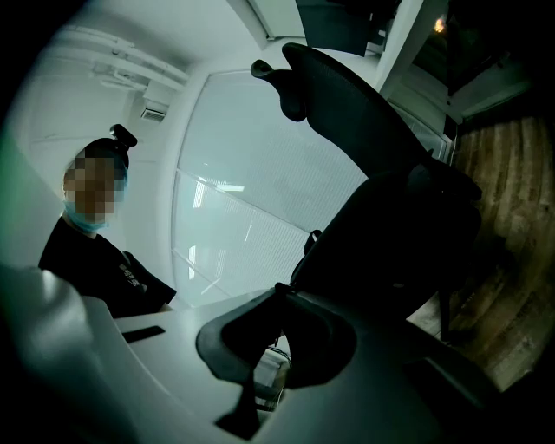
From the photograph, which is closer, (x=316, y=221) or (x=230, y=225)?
(x=316, y=221)

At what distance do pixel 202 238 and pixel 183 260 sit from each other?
2.314 ft

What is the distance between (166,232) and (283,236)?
1.853 meters

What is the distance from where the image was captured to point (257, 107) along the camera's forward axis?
0.895m

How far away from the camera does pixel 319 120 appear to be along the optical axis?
1.528ft

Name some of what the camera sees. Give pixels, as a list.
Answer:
- bag (407, 225)

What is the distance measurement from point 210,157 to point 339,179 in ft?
3.945

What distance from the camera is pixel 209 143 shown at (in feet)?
3.646

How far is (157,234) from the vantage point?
1805mm

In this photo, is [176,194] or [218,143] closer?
[218,143]

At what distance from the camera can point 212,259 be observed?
4.742 ft

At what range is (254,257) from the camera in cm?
123.4

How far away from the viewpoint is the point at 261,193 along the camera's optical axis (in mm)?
1063

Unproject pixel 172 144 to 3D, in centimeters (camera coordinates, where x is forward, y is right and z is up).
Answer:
(127.5, -139.8, 104.3)

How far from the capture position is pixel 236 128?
996 mm

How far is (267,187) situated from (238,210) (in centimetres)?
34.7

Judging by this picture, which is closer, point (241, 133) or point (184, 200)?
point (241, 133)

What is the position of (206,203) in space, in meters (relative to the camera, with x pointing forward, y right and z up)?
(1.275, -0.764, 0.220)
